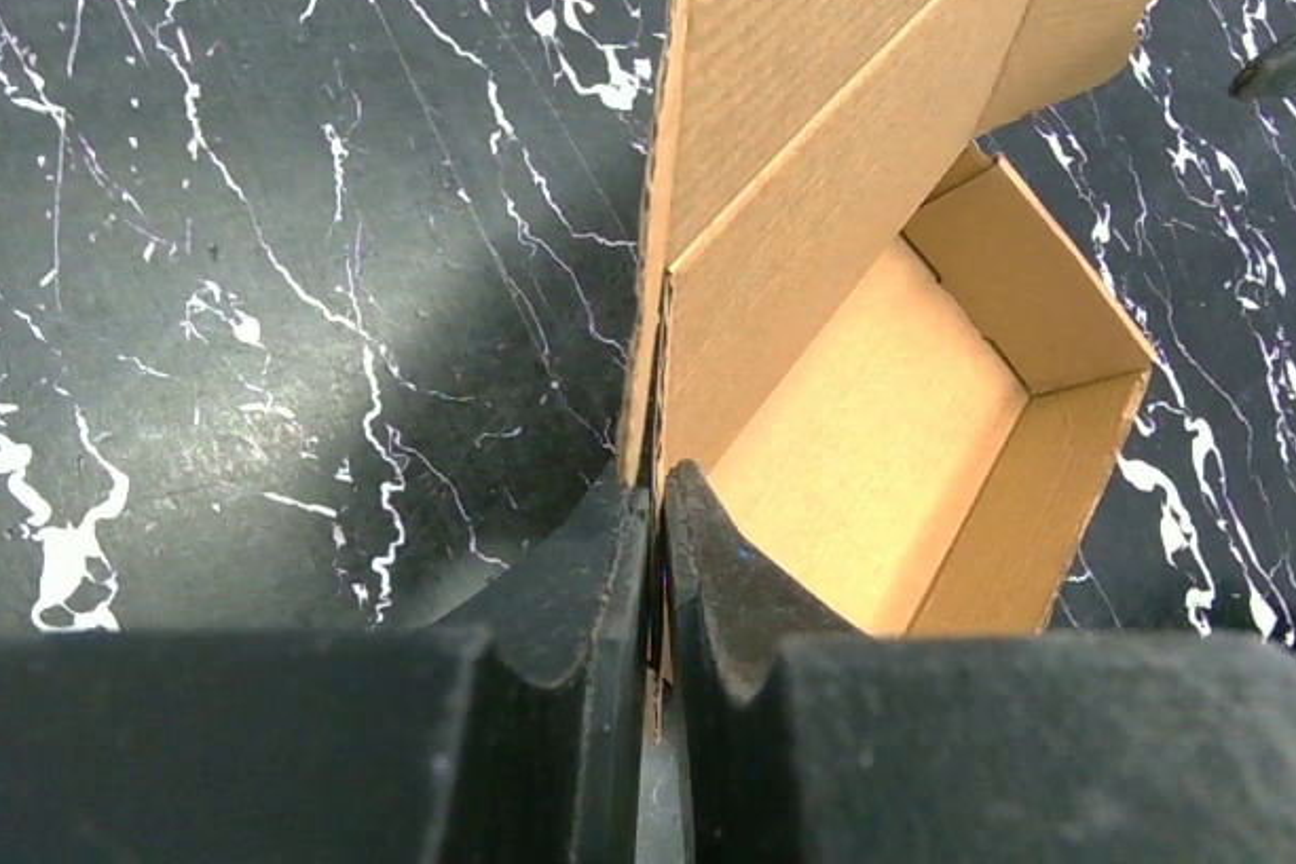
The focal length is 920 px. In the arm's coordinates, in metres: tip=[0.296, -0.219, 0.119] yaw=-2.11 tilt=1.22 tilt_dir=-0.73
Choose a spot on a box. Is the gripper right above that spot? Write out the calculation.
Box: at (889, 347)
Spot straight below the gripper: (475, 536)
Gap right in the image ≈ 0.139 m
Gap up in the image ≈ 0.072 m
Image right, in the arm's axes = (cos(yaw), sin(yaw)) = (cos(-2.11), sin(-2.11)) = (-0.513, -0.858)
Image up, in the arm's axes = (-sin(yaw), cos(yaw)) = (0.858, -0.513)
Move = gap right * image right + gap up * image up = 0.139 * (-0.513, -0.858) + 0.072 * (0.858, -0.513) = (-0.010, -0.156) m
New position = tip + move = (0.296, -0.219) + (-0.010, -0.156) = (0.286, -0.375) m
Length of the move = sqrt((-0.010)^2 + (-0.156)^2) = 0.156 m
Lined up (within 0.02 m)? 0.156 >= 0.02, so no
